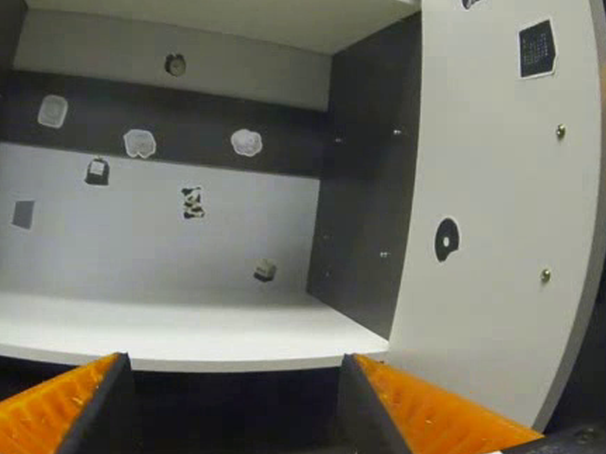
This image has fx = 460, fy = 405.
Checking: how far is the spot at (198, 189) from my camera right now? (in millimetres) 613
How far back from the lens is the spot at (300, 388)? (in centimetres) 65.2
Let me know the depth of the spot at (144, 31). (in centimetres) 55.2
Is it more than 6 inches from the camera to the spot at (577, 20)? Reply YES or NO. YES
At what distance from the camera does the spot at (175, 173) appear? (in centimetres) 59.8
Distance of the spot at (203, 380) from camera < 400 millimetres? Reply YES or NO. NO
